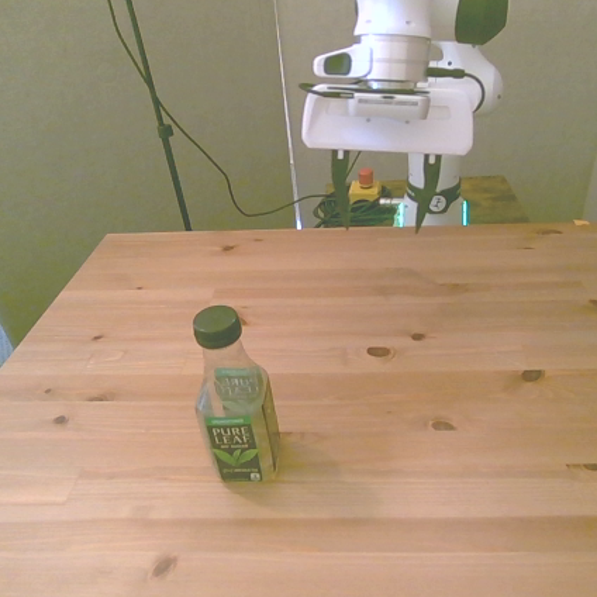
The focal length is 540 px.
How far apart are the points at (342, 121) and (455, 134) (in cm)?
13.0
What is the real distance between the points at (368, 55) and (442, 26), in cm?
12.4
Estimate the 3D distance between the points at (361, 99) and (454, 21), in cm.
14.7
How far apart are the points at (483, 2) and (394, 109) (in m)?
0.155
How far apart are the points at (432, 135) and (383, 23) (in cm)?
13.3
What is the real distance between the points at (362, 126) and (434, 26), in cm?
15.1
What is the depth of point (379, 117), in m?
0.626
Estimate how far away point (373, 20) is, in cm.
57.6
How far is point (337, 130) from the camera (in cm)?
63.4
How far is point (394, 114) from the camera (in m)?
0.626
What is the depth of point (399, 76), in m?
0.587
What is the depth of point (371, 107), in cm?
62.5
